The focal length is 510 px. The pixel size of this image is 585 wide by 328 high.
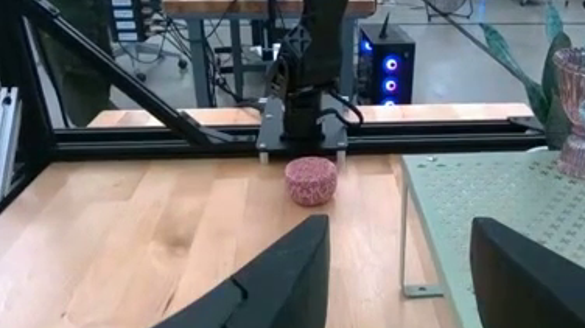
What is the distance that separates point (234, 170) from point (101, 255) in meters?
0.206

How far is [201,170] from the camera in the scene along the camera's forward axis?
69.0 centimetres

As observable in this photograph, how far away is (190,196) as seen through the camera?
63.0cm

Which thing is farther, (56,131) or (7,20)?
(56,131)

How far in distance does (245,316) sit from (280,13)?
6.035 ft

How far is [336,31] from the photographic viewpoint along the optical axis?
2.041 feet

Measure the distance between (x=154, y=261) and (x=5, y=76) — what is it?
33.9 centimetres

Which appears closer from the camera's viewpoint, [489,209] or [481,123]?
[489,209]

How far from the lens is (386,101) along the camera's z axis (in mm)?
2740

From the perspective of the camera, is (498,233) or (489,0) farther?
(489,0)

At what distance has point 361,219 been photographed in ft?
1.851

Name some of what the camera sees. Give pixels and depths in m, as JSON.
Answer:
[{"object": "pinkish-brown holder", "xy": [582, 109], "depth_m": 0.307}]

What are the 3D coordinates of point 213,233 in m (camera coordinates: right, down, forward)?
(-0.082, 0.075, 0.558)

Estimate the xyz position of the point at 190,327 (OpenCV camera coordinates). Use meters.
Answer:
(-0.012, 0.020, 0.063)

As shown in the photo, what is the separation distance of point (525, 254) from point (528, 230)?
0.820 feet

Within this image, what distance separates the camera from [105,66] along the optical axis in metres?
0.666

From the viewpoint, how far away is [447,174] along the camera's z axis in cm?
37.2

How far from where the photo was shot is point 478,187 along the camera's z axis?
0.352m
